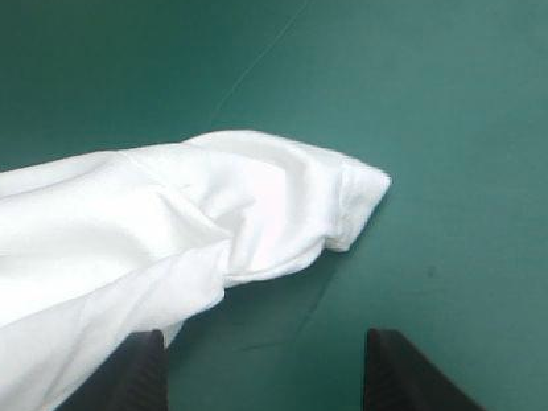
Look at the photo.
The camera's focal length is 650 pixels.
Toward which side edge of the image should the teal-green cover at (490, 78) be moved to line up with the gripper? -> left
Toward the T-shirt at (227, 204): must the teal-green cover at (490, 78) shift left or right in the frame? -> left
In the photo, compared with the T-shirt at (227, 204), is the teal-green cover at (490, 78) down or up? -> up
